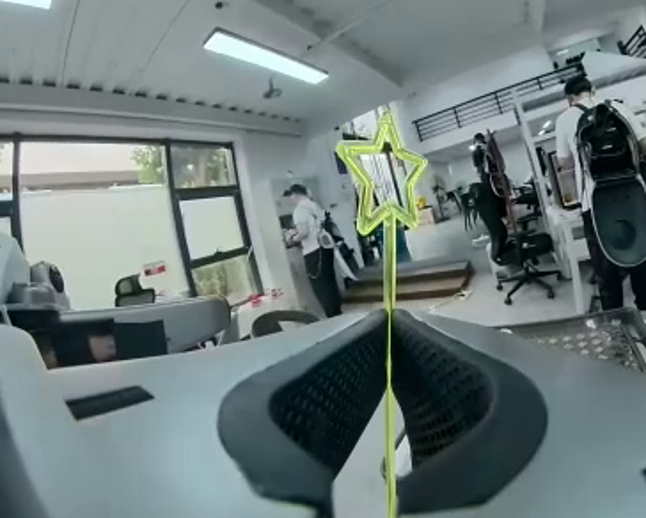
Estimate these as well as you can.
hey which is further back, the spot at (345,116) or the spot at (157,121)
The spot at (345,116)
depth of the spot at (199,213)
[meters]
3.28 m
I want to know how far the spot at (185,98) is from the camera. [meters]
2.57 m
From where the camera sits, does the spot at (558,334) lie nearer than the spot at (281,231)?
Yep
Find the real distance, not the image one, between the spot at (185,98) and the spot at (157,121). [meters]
0.42 m
